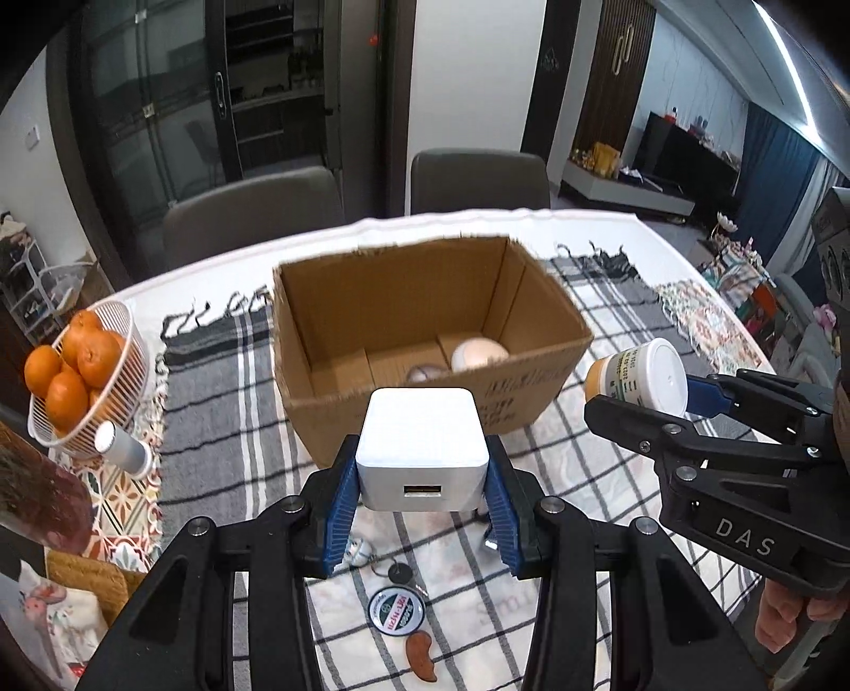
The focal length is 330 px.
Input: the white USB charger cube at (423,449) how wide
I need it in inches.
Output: I'd say 1.7 inches.
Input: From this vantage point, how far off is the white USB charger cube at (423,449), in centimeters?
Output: About 10.1 centimeters from the camera.
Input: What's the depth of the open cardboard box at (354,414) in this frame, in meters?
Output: It's about 0.207 meters away.
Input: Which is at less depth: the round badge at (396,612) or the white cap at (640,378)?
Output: The white cap is nearer the lens.
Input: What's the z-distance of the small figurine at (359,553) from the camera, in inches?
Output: Somewhere near 9.4 inches.
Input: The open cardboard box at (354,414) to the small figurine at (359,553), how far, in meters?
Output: The distance is about 0.132 meters.
